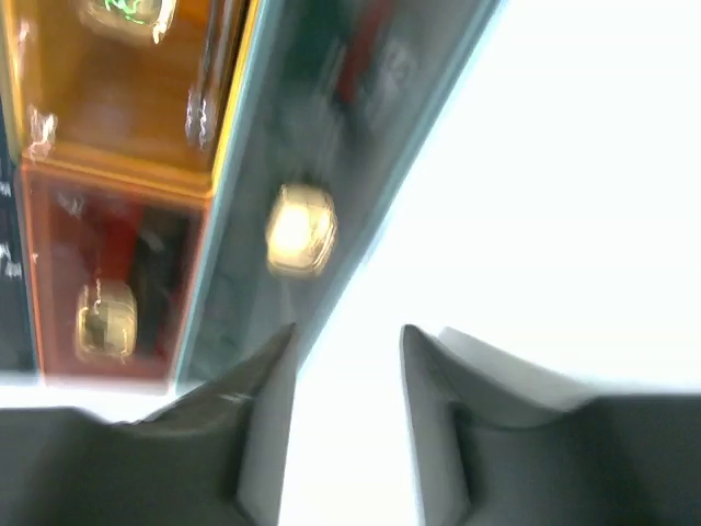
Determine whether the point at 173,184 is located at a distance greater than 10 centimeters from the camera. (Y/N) Y
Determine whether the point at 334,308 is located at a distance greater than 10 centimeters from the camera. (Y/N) Y
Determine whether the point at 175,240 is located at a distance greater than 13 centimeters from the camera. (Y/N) Y
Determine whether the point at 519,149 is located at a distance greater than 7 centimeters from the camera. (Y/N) Y
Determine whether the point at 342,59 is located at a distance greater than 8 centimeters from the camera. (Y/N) Y
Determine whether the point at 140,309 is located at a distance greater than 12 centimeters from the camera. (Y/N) Y
